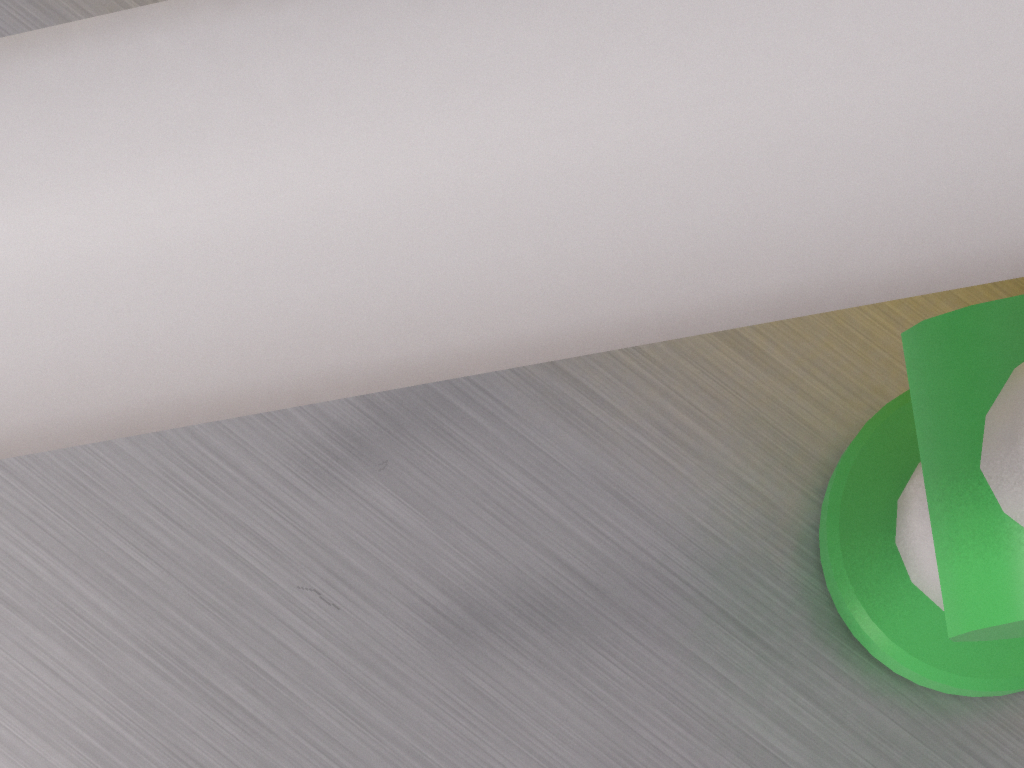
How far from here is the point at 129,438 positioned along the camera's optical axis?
1160mm

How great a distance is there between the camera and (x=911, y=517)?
107.7cm

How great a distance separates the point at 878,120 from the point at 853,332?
2.407 feet

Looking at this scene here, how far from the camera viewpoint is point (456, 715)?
114.4 cm

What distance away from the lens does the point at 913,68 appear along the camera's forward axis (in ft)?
1.42

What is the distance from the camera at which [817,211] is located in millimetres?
446

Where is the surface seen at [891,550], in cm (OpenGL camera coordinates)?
(13.3, -5.8, -111.9)

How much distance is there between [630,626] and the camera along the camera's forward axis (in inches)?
45.24

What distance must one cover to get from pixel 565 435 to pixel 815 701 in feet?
0.43

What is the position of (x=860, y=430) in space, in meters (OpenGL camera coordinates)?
(0.123, -0.016, -1.130)

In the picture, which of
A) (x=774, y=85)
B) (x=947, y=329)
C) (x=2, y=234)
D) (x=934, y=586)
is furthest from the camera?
(x=934, y=586)

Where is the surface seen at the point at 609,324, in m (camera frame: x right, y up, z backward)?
(0.014, 0.009, -0.468)

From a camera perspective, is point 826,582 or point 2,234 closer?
point 2,234

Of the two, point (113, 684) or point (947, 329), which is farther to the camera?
point (113, 684)

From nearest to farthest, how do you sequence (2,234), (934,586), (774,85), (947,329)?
(774,85) → (2,234) → (947,329) → (934,586)

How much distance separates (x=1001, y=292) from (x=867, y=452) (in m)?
0.09

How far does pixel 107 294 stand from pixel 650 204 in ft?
0.28

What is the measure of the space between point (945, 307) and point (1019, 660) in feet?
0.45

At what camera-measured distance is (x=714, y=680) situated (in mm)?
1146

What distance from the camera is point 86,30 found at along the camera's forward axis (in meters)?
0.49

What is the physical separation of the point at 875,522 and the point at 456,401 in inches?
6.28

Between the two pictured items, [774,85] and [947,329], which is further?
[947,329]

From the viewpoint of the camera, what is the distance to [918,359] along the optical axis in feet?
3.15
